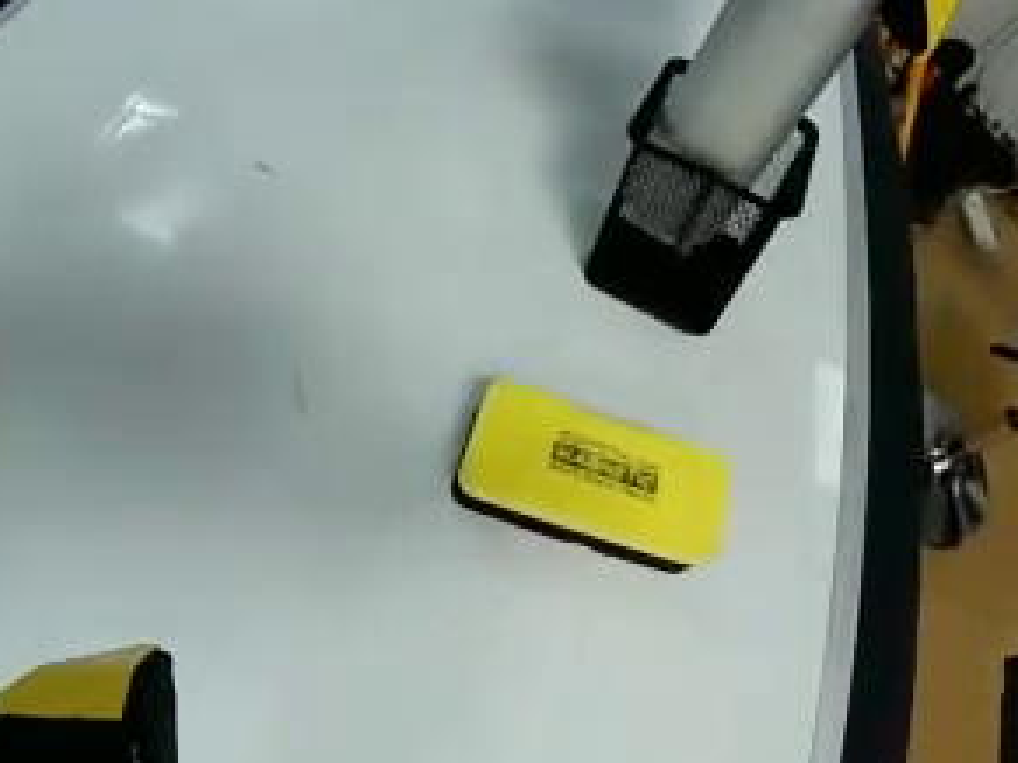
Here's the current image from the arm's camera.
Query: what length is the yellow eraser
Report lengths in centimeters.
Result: 11.1
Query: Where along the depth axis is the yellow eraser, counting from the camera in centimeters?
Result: 28.7
